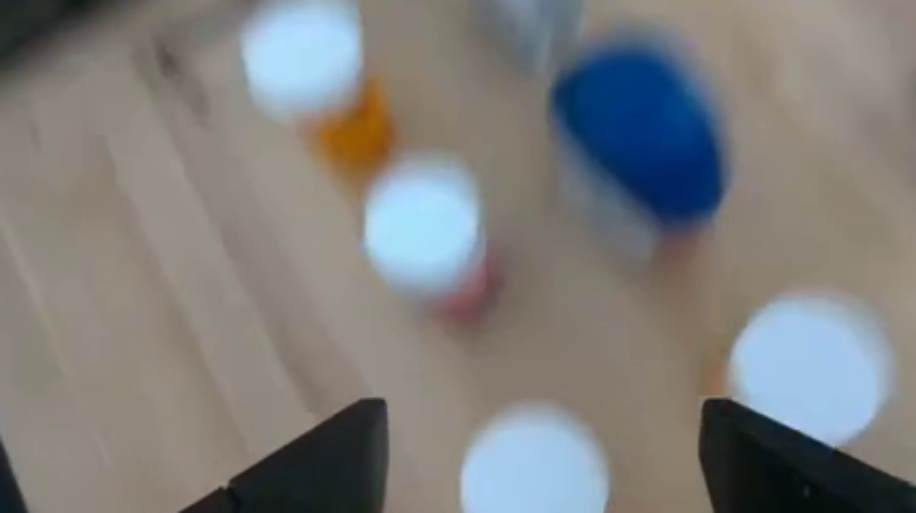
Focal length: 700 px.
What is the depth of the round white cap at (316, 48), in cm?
26.0
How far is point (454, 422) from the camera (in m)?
0.284
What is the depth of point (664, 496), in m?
0.267
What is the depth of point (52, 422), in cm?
46.3
